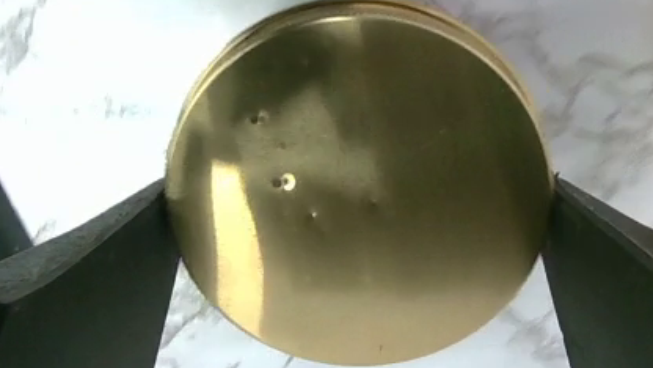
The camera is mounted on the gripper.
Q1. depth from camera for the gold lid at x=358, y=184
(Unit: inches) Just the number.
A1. 5.1

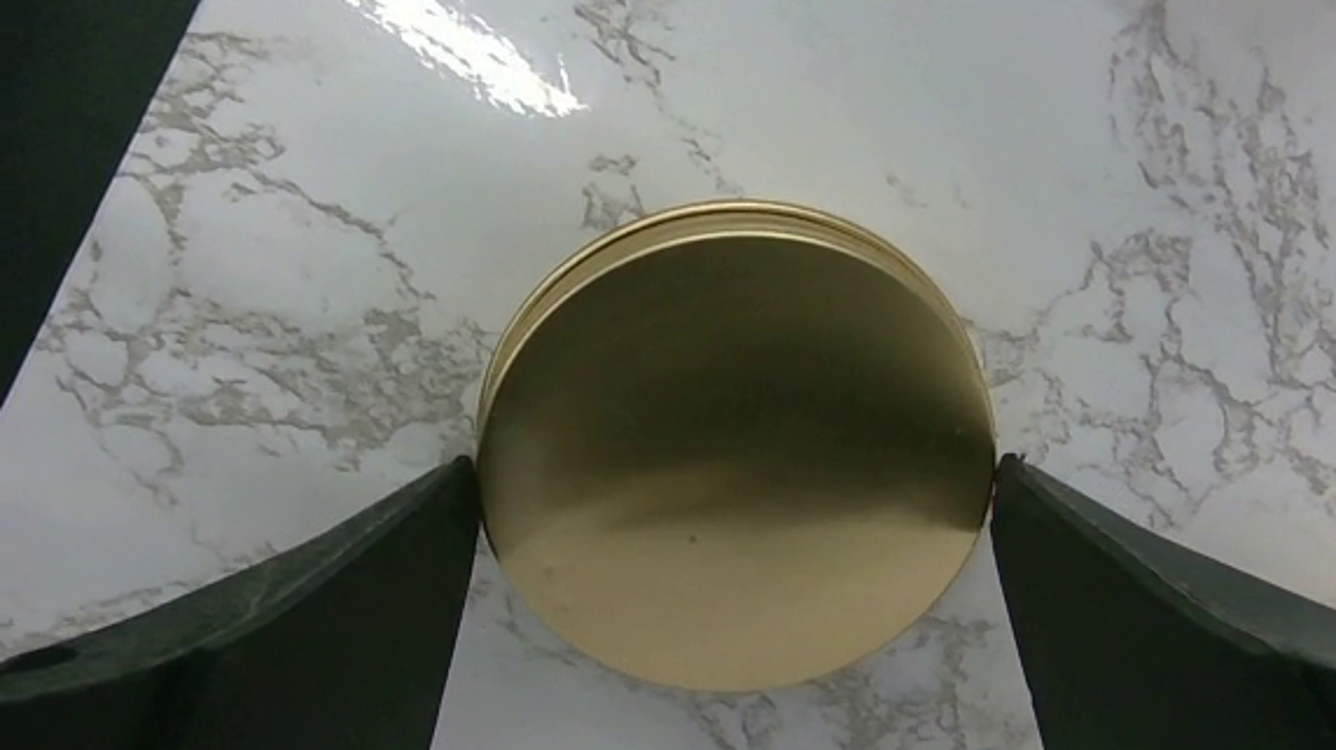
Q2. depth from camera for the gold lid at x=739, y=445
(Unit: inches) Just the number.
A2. 5.5

